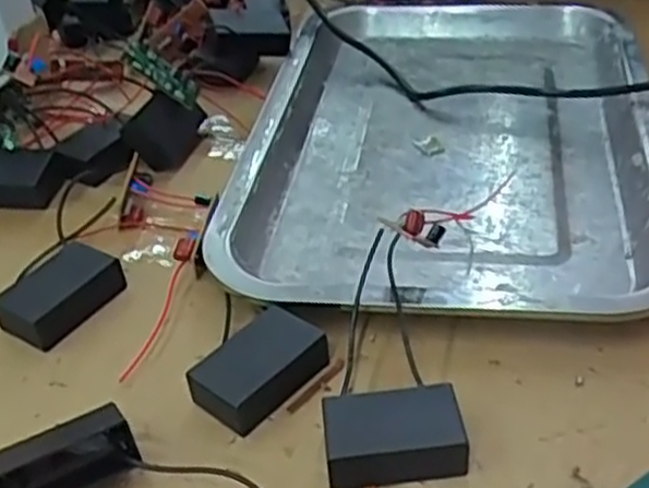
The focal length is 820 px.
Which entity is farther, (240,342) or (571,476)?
(240,342)

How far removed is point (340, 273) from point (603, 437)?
0.134 meters

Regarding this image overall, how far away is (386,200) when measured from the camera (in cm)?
40.6

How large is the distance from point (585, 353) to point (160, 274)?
0.626ft

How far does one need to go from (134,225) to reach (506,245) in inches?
7.14

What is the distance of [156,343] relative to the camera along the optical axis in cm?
34.4

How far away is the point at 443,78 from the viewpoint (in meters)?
0.506

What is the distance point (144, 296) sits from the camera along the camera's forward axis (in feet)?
1.216

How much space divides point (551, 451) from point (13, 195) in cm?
29.8

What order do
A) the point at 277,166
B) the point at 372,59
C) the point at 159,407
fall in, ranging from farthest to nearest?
the point at 372,59
the point at 277,166
the point at 159,407

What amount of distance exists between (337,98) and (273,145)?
86mm

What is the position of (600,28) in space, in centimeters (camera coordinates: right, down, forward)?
(18.2, -14.2, 53.0)

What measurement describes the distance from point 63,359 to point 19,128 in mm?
174

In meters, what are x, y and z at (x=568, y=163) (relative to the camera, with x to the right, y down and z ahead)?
(0.128, -0.042, 0.422)

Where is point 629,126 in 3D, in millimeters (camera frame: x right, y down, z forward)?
(161, -62, 422)

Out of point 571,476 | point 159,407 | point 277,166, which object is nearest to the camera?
point 571,476

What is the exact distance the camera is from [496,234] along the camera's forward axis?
0.381m

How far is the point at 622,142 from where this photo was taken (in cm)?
41.7

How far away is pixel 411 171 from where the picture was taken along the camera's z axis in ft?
1.391

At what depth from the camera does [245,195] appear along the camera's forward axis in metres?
0.392

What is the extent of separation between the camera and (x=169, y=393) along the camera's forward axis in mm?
320

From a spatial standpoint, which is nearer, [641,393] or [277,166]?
[641,393]

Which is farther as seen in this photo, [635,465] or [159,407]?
[159,407]
